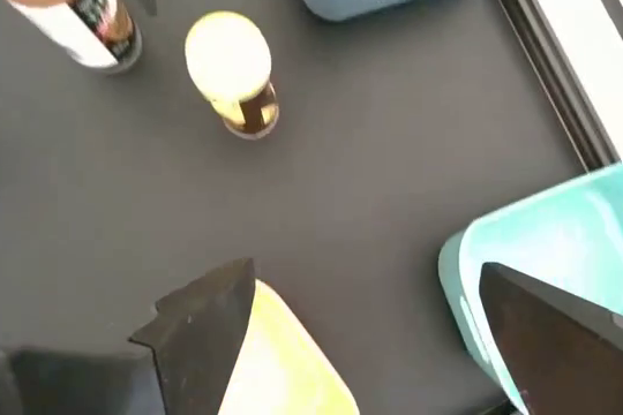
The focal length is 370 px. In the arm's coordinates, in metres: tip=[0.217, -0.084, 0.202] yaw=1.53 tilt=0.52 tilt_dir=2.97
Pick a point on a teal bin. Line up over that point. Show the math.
Teal bin: at (594, 236)
Where the gripper would land: (329, 269)
Gap right in the image ≈ 0.246 m
Gap up in the image ≈ 0.029 m
Image right, in the arm's axes = (cos(yaw), sin(yaw)) = (cos(1.53), sin(1.53)) = (0.041, 0.999)
Image up, in the arm's axes = (-sin(yaw), cos(yaw)) = (-0.999, 0.041)
Move = gap right · image right + gap up · image up = 0.246 · (0.041, 0.999) + 0.029 · (-0.999, 0.041) = (-0.019, 0.247) m
New position = tip + move = (0.217, -0.084) + (-0.019, 0.247) = (0.198, 0.163) m
Length of the move = √((-0.019)² + 0.247²) = 0.248 m
Lined up before the move (within 0.02 m)? 0.248 ≥ 0.02, so no
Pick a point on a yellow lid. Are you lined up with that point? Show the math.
Yellow lid: at (227, 52)
Where the gripper would land: (329, 269)
Gap right in the image ≈ -0.068 m
Gap up in the image ≈ 0.130 m
Image right, in the arm's axes = (cos(yaw), sin(yaw)) = (cos(1.53), sin(1.53)) = (0.041, 0.999)
Image up, in the arm's axes = (-sin(yaw), cos(yaw)) = (-0.999, 0.041)
Move = gap right · image right + gap up · image up = -0.068 · (0.041, 0.999) + 0.130 · (-0.999, 0.041) = (-0.133, -0.063) m
New position = tip + move = (0.217, -0.084) + (-0.133, -0.063) = (0.084, -0.147) m
Length of the move = √((-0.133)² + (-0.063)²) = 0.147 m
Lined up (within 0.02 m)? 0.147 ≥ 0.02, so no
